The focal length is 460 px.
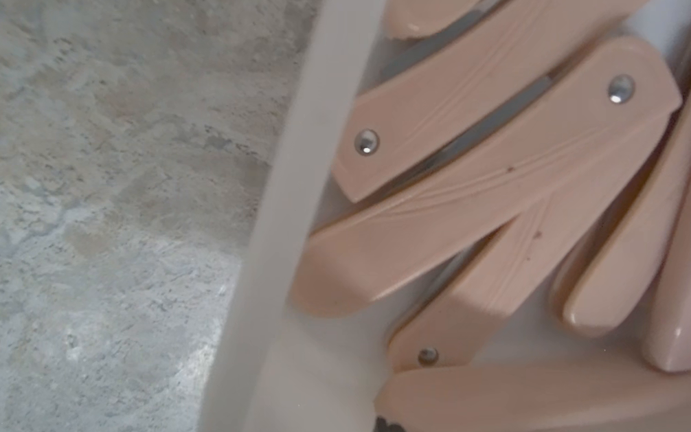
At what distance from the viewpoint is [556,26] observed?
0.338ft

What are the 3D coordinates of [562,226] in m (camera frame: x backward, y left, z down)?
(-0.119, -0.053, 0.002)

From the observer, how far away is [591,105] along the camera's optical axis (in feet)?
0.354

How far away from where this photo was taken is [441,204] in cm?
10.8

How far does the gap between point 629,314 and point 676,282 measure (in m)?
0.015

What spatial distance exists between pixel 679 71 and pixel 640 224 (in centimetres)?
3.7

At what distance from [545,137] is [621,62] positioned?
0.022 metres

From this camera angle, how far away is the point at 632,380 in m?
0.134

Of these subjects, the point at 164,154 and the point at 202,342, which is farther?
the point at 202,342

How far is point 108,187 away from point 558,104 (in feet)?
0.352

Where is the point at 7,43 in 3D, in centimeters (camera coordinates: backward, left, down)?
(-9.3, 7.4, -3.6)

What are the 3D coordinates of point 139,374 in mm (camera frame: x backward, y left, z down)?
(-128, 58, 41)

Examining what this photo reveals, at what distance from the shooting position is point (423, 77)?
97 millimetres

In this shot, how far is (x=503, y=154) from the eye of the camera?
0.108m

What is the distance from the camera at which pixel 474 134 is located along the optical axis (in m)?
0.109

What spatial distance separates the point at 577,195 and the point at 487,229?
0.081ft

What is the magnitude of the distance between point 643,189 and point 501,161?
0.136 feet

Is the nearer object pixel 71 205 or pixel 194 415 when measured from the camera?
pixel 71 205

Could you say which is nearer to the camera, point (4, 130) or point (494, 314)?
point (4, 130)

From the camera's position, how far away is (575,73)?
10.5 cm

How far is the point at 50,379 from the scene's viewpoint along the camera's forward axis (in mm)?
123
